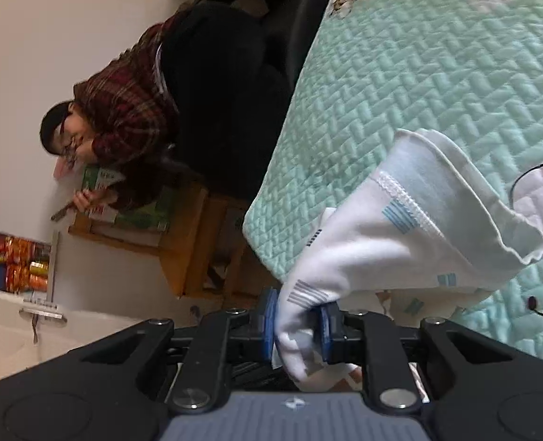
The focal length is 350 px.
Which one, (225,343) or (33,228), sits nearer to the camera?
(225,343)

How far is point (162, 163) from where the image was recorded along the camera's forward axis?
34.36 inches

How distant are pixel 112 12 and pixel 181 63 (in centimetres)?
77.9

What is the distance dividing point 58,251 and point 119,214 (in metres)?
0.388

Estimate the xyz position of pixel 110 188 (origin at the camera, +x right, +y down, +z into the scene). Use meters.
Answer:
(-0.530, -0.100, 1.071)

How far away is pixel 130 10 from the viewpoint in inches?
46.68

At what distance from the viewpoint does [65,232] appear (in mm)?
1296

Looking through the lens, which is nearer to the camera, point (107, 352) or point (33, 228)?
point (107, 352)

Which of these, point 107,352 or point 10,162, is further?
point 10,162

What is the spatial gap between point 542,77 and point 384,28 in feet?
0.688

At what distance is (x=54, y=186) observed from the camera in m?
1.260

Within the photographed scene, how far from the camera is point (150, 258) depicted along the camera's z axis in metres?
1.440

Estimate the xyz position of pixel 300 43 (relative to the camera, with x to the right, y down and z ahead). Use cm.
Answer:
(7.4, -48.1, 87.1)

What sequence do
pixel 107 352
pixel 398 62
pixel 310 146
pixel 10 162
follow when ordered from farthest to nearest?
1. pixel 10 162
2. pixel 310 146
3. pixel 398 62
4. pixel 107 352

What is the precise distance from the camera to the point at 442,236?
0.112m

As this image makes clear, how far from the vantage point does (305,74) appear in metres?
0.478

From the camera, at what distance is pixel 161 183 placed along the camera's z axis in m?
1.117

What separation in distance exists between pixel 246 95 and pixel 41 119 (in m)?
0.951

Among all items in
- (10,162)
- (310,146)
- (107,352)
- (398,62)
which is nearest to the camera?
(107,352)

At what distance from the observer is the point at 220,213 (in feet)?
3.589

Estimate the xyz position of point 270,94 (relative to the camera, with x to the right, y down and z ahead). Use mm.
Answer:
(-6, -314, 843)

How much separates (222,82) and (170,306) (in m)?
1.065

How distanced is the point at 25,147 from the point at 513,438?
5.184 feet
